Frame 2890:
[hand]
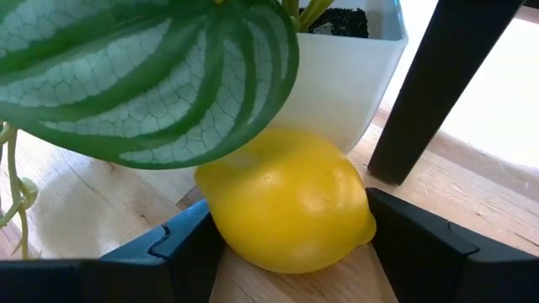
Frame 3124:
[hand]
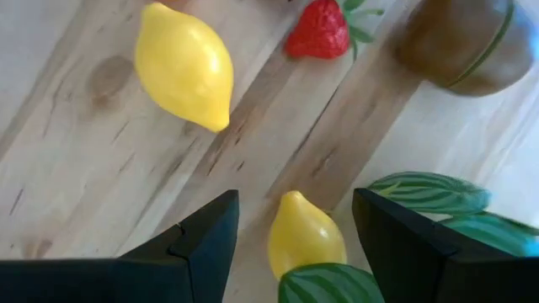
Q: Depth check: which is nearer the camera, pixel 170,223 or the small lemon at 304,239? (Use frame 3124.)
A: the small lemon at 304,239
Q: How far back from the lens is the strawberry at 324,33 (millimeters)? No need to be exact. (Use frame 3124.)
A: ~134 mm
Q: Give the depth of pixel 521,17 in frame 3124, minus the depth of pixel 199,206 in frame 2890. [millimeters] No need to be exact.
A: 41 mm
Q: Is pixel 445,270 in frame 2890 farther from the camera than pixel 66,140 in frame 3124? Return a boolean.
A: false
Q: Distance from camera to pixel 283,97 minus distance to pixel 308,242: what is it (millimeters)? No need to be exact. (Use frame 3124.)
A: ~23 mm
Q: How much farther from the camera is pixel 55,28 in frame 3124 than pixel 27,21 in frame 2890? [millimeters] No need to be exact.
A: 90 mm
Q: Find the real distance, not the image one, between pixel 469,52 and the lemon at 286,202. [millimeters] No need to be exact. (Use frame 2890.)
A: ~58 mm
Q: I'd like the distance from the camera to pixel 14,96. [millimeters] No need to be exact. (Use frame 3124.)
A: ~143 mm
